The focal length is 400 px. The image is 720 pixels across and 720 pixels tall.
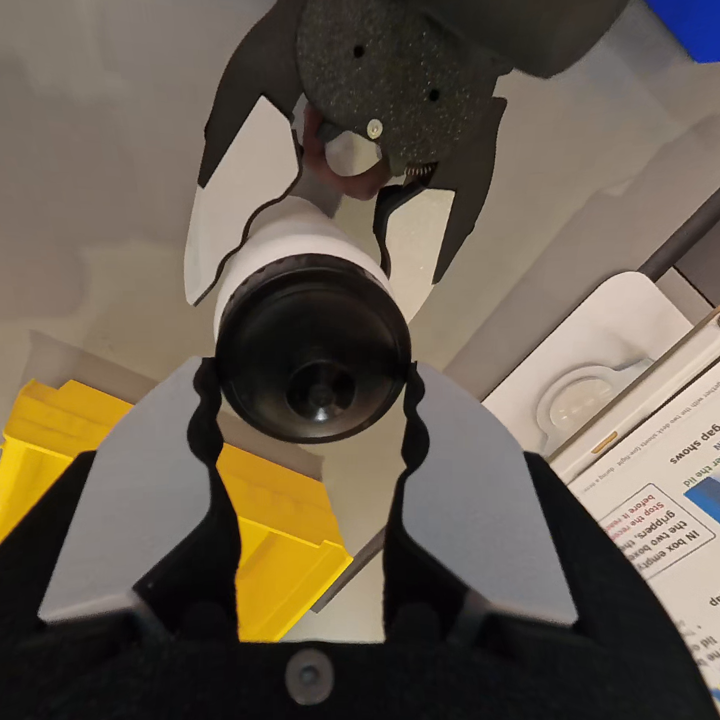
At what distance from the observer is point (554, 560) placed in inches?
2.70

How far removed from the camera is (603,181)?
34.9cm

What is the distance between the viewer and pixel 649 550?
0.875 feet

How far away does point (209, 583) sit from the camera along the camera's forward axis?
64mm

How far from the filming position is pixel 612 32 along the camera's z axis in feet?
1.007

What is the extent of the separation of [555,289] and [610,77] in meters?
0.146

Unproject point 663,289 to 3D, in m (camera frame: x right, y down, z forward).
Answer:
(0.265, -0.057, 0.402)

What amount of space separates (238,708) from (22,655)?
0.031 m

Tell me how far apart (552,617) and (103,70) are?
0.345 metres

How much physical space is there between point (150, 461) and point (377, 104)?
144 mm

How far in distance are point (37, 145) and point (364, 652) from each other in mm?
349

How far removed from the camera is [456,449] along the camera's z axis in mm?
91

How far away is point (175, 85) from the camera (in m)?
0.264

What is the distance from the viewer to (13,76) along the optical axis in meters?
0.243

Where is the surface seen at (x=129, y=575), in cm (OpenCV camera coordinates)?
(-3.7, 3.4, 5.7)

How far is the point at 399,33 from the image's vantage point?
0.482ft

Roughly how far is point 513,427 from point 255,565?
331 mm

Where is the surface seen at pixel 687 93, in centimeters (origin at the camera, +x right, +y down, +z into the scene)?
(22.6, -18.3, 33.4)
